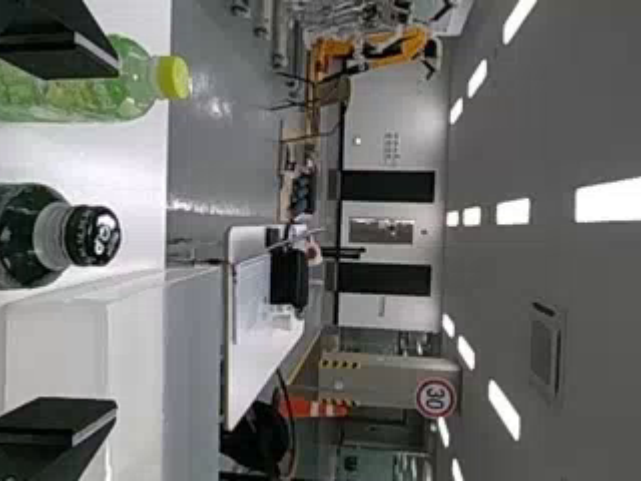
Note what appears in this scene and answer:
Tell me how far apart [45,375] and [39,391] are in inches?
0.51

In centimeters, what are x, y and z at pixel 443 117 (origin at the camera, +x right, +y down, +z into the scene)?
(229.8, -230.1, 801.3)

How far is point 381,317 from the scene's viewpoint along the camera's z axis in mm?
8034

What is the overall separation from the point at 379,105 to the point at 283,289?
699.2cm

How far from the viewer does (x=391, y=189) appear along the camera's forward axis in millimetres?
7805

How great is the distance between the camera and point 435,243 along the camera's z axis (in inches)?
317.38

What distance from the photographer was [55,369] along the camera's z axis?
0.33 metres

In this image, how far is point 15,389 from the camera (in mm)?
329

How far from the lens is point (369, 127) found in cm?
781.6

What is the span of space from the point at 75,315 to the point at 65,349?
0.088 ft

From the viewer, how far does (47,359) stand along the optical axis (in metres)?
0.33

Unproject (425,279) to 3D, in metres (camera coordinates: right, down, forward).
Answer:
(1.956, 0.726, 8.027)

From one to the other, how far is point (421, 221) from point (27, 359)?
793.8 cm

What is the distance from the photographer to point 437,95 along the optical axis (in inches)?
313.42

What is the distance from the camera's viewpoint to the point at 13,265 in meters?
0.24

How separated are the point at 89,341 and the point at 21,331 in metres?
0.05

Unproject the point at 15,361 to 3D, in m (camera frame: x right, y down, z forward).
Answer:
(-0.229, 0.091, 0.327)
